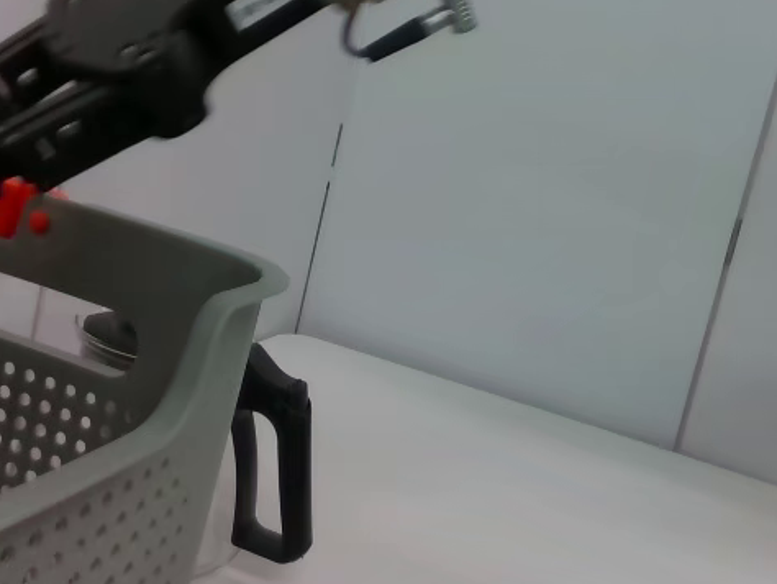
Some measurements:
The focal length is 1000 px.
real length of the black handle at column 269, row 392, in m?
0.104
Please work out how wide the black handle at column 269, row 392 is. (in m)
0.040
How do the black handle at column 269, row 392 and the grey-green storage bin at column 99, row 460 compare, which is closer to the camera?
grey-green storage bin
